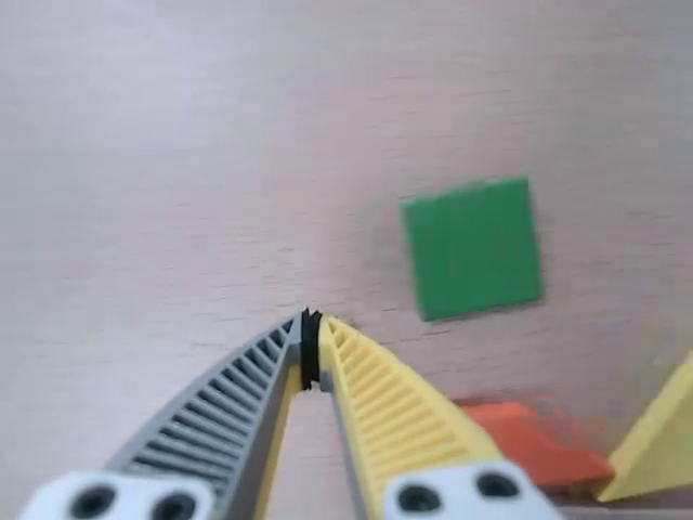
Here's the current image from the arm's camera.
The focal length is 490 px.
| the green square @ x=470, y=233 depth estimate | 12.9 cm. |
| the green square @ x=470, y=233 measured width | 3.2 cm. |
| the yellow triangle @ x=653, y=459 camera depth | 13.6 cm. |
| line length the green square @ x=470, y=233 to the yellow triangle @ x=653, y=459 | 8.2 cm. |
